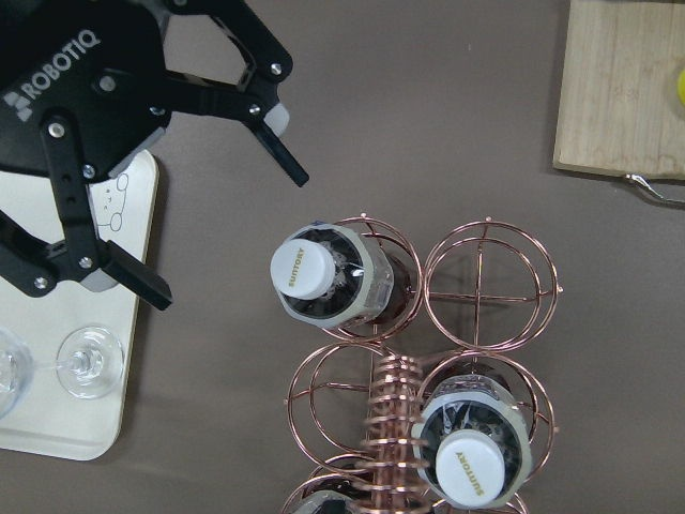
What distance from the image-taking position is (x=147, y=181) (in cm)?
49.9

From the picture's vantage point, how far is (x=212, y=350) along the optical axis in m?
0.471

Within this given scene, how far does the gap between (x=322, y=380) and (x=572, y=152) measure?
30.2cm

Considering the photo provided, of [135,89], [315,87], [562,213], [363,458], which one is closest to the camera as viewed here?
[135,89]

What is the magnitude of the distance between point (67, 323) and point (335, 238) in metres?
0.346

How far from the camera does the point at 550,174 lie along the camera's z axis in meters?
0.456

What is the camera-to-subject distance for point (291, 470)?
448 millimetres

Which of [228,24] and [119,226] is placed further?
[119,226]

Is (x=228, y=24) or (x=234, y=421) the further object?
(x=234, y=421)

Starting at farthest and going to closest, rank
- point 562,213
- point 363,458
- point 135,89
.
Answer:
point 562,213
point 363,458
point 135,89

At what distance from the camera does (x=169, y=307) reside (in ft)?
1.579

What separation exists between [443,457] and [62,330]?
405 mm

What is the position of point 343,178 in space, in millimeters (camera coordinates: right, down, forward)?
(0, -79, 479)

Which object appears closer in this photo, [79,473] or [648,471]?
[648,471]

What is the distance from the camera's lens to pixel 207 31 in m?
0.517

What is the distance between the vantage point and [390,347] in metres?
0.452

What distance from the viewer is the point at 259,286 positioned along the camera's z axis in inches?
18.66

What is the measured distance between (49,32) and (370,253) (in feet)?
0.603

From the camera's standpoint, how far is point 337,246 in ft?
0.920

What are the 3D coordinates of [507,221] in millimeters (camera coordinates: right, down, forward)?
(151, -35, 455)

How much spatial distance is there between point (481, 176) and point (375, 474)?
277mm

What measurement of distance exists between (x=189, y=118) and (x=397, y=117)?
0.688 ft

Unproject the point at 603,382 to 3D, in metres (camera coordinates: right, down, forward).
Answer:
(0.224, 0.106, 0.428)
